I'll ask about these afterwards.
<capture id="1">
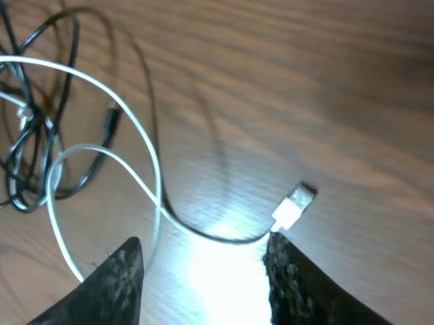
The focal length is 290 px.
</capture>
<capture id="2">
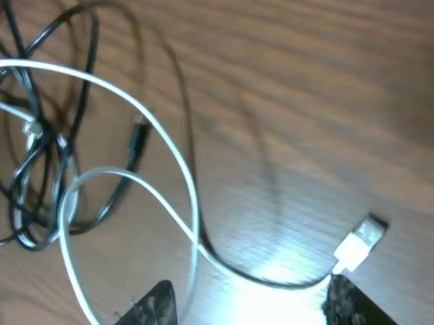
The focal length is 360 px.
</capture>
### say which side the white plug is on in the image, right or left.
Right

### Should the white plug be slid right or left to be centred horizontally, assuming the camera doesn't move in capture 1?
Left

